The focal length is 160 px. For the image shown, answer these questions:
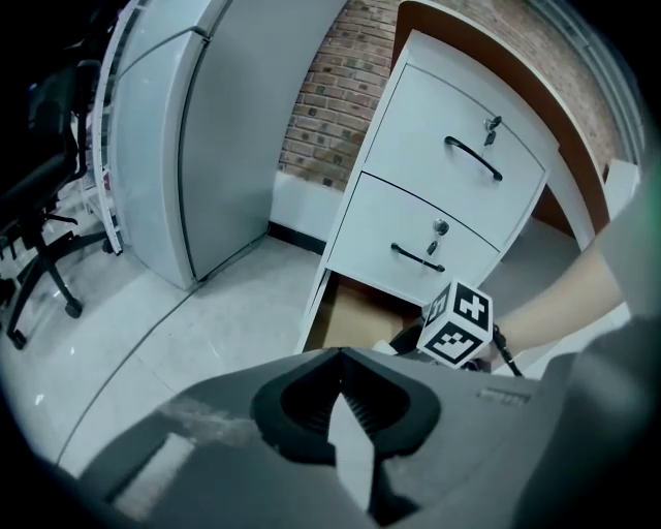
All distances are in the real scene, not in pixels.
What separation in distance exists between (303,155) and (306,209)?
0.859 ft

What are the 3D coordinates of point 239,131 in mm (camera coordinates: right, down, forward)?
(-271, -389, 326)

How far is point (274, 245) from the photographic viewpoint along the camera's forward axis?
76.7 cm

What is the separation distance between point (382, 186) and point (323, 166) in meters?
0.573

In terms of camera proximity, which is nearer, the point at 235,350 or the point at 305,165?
the point at 235,350

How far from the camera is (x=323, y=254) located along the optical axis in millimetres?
296

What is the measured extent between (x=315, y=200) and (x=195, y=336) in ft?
2.333

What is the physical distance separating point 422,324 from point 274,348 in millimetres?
380

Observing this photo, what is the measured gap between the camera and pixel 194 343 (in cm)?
31.0

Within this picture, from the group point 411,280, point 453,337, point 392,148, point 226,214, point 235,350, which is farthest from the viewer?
point 226,214

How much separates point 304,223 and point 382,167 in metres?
0.620

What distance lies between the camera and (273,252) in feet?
2.371

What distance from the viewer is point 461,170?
0.570ft

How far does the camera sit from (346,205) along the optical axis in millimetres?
240

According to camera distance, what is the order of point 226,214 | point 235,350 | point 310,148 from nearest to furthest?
point 235,350 → point 226,214 → point 310,148

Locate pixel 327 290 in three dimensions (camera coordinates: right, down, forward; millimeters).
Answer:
(-15, 74, 457)

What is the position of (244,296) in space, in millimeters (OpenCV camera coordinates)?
(-304, 103, 488)

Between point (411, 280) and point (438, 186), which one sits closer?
point (438, 186)

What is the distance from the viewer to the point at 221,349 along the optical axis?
1.094ft

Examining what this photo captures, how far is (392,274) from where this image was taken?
287 millimetres

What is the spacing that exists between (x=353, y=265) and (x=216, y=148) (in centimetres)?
45.8

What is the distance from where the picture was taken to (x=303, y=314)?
51.7 centimetres

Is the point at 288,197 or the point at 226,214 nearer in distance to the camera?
the point at 226,214
